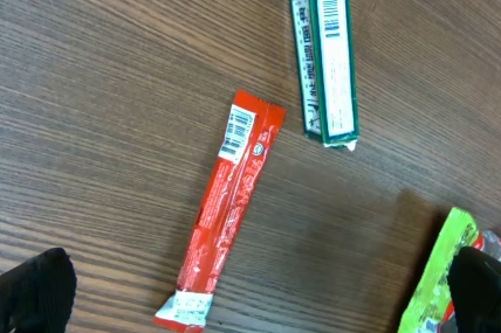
Prompt: Wrist camera view: which way, up or down, to aim the gripper at the snack bag at pixel column 429, row 320?
Response: down

Prompt: How long is a straight line from the fingertips to the red stick pack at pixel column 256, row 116? Answer in mm. No need to be exact. Write numbers in words.
Response: one hundred fifty millimetres

Prompt: distance left right from fingers to the snack bag at pixel column 429, row 320? Answer in mm. No need to be exact. Write numbers in words.
Response: right: one hundred thirty-five millimetres

Prompt: What distance along the pointing axis separates the jaws from the snack bag at pixel column 429, row 320? Answer in mm. No need to be exact. Write numbers in words.
Response: one hundred forty-one millimetres

